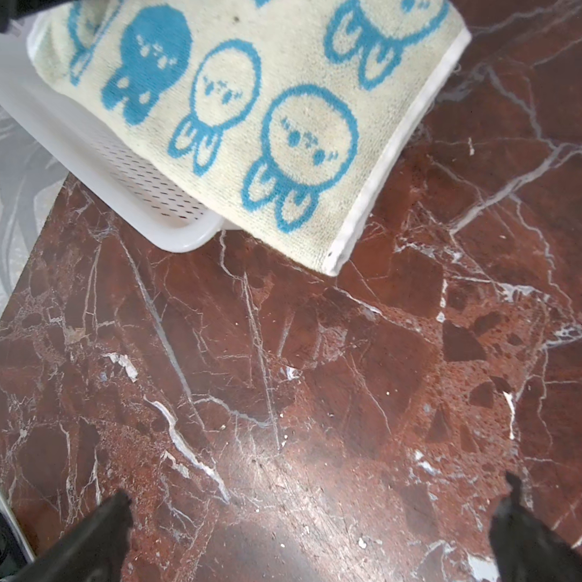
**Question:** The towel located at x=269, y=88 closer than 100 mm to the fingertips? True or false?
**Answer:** false

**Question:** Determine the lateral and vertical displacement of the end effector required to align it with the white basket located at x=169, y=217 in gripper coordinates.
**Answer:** 88 mm left, then 27 mm up

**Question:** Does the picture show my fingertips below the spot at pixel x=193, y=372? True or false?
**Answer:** true

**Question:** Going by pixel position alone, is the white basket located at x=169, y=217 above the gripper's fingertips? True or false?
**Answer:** true

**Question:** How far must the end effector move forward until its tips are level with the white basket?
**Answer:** 184 mm

